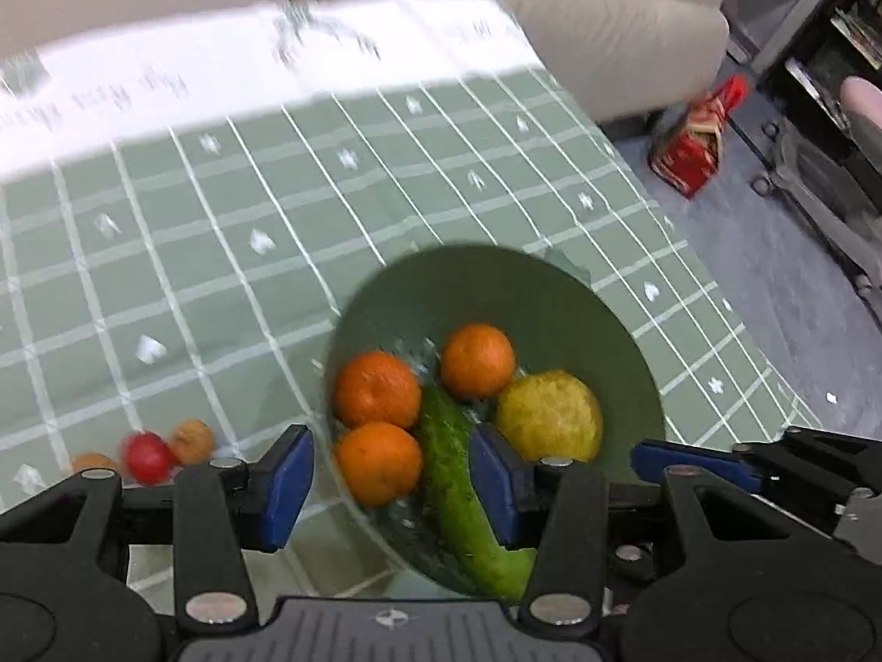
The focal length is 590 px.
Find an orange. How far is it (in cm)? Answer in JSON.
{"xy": [380, 459], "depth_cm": 27.2}
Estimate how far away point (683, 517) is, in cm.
7.6
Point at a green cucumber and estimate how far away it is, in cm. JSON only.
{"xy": [498, 569], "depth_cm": 22.5}
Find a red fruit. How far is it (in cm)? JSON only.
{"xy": [145, 455], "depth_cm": 27.4}
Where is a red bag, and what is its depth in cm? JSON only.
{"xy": [686, 158], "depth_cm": 119.2}
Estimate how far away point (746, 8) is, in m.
1.889
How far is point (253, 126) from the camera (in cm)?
44.0
